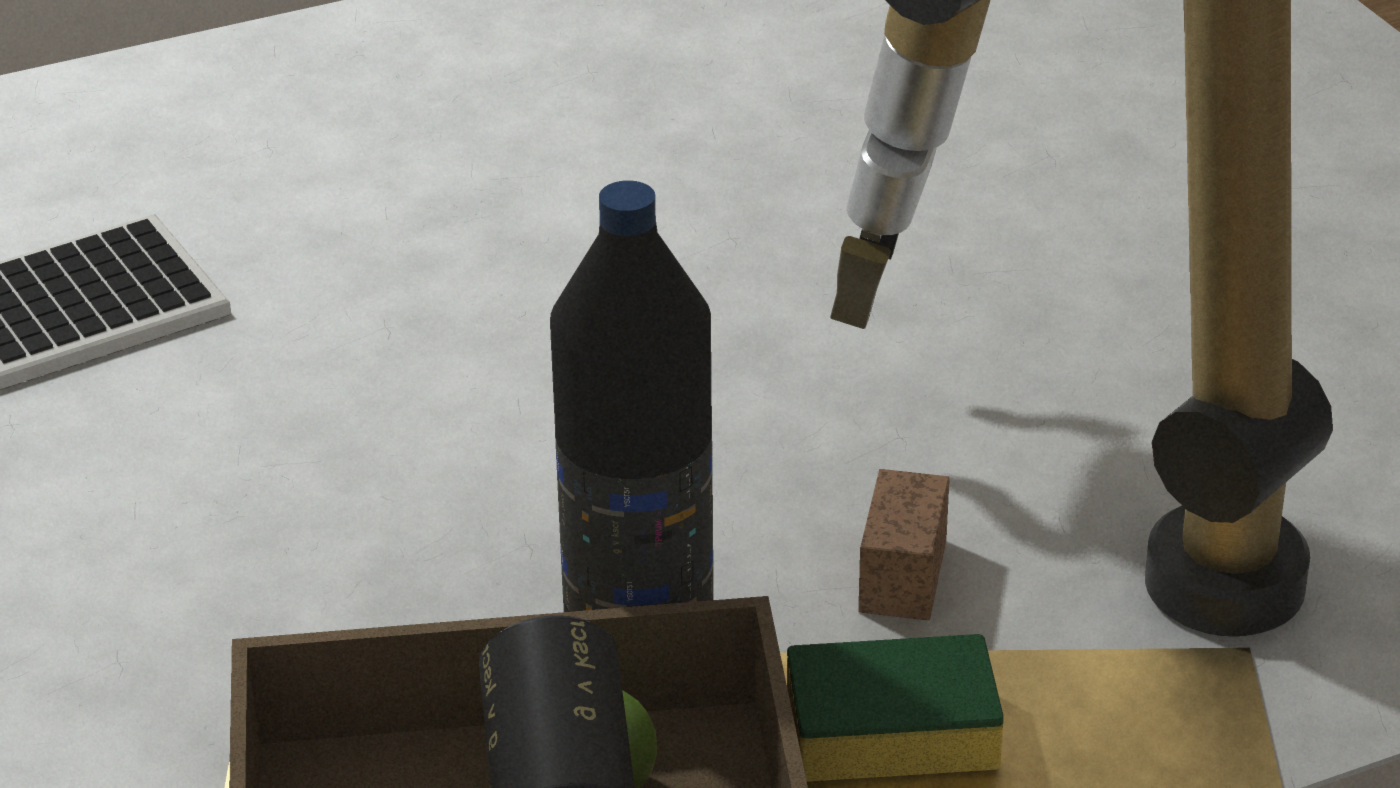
[request] If I'm looking through this camera, how far away is the sponge at pixel column 895, row 707? [m] Roughly is fine.
[reply] 1.7m
[request] Tell me the distance from the viewpoint to the bottle at pixel column 632, row 417. [m] Roughly is fine.
[reply] 1.6m
[request] Which sits closer to the camera, the point at column 813, row 306 or the box at pixel column 903, row 544, in this frame?
[reply] the box at pixel column 903, row 544
